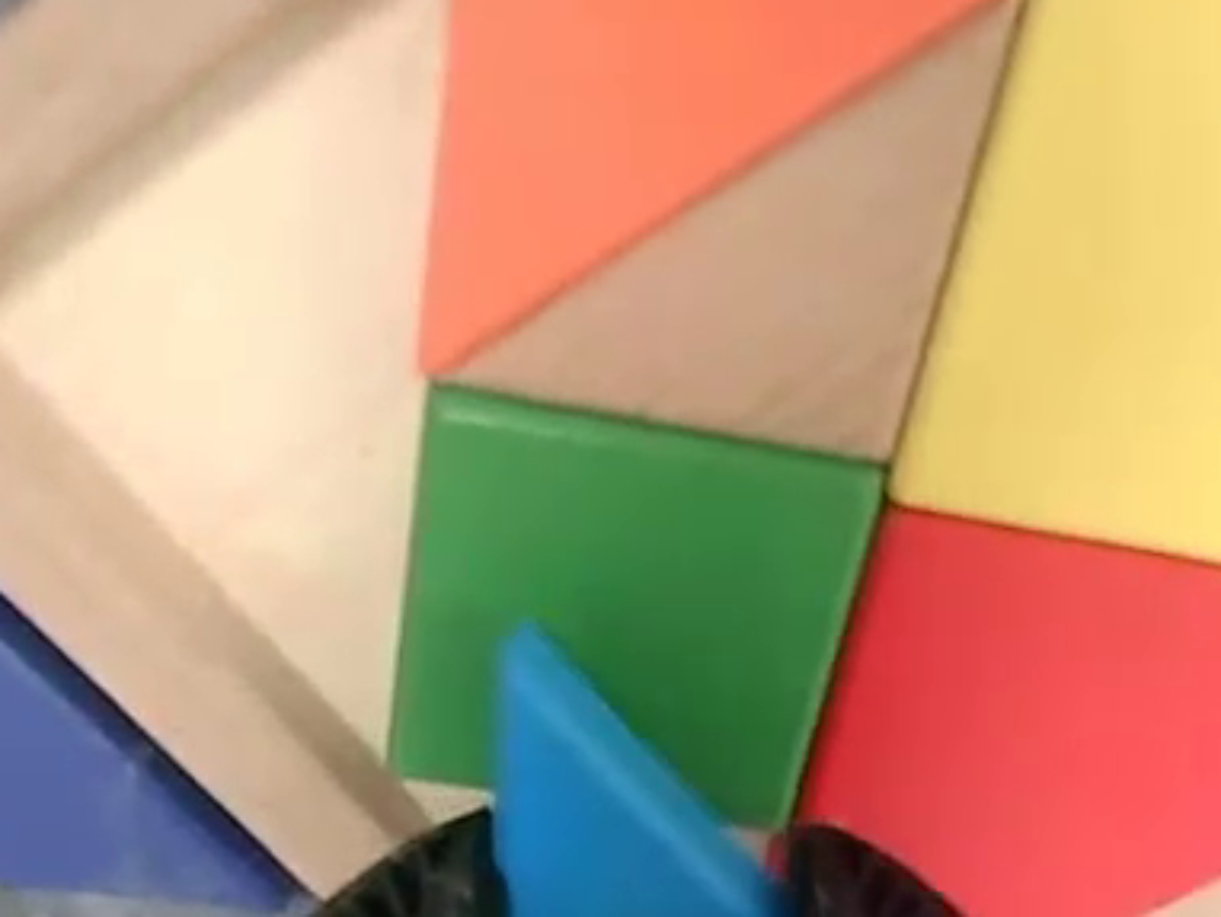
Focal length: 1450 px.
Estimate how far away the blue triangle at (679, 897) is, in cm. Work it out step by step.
Physical span ≈ 2.1 cm
Endpoints: (507, 894), (782, 900)
Span in the image = √((782 - 507)² + (900 - 894)²) = 275 px
Distance = focal length × physical span / span in the image = 1450 × 2.1 / 275 = 11.1 cm
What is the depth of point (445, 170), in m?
0.103
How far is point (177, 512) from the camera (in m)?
0.123
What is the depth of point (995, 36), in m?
0.102
